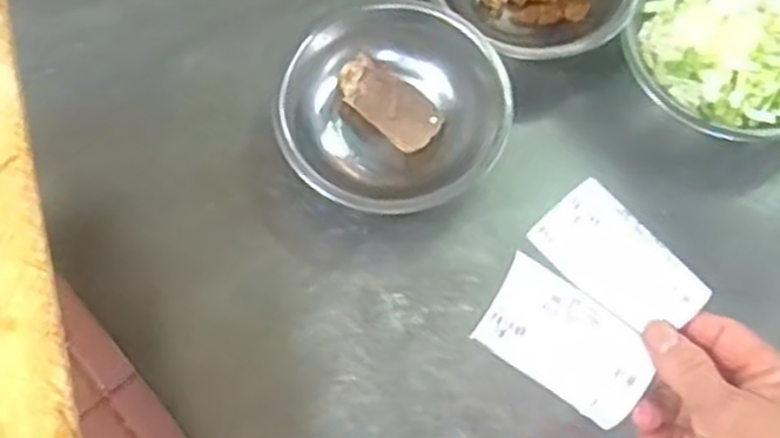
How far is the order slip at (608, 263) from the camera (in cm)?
40.7
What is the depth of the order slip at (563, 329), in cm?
39.8
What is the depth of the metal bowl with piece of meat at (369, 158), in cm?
50.3
